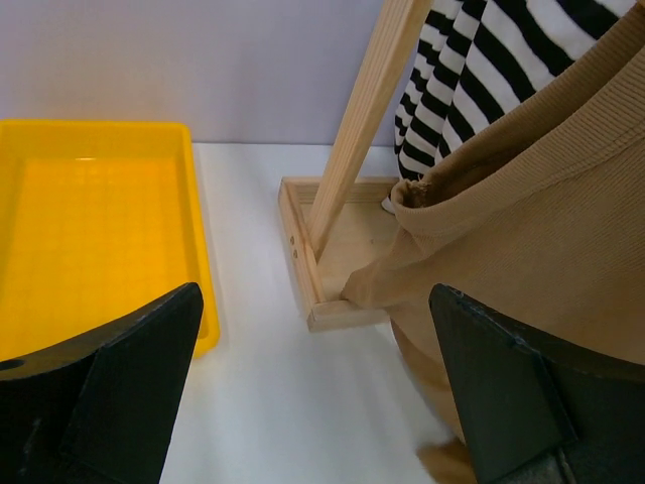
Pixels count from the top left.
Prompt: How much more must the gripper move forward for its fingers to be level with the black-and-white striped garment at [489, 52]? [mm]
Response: 331 mm

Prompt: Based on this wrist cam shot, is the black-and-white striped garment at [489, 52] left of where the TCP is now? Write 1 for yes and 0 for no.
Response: 0

